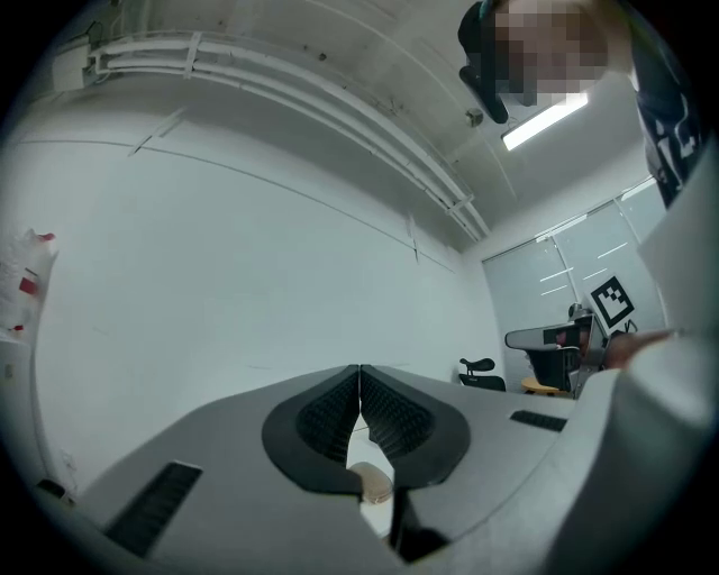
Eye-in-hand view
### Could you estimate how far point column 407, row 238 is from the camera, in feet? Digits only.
5.4

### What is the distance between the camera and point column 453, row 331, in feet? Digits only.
5.5

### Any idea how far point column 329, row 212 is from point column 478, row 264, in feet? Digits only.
7.9

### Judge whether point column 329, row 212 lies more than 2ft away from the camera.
Yes

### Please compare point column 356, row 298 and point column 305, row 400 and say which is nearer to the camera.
point column 305, row 400

